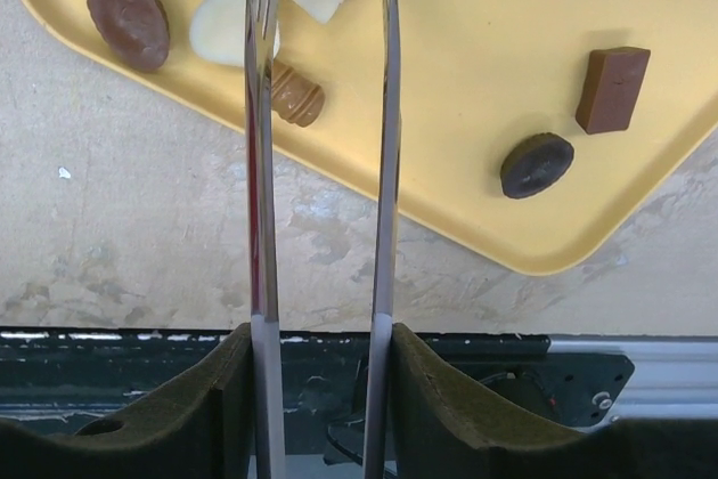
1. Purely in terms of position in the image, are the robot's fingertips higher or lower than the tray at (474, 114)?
In the image, the robot's fingertips appear lower than the tray at (474, 114).
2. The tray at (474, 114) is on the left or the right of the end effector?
For the tray at (474, 114), it's right.
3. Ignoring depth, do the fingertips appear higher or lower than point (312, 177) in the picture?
In the picture, the fingertips appear lower than point (312, 177).
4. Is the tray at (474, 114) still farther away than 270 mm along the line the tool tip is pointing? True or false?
false
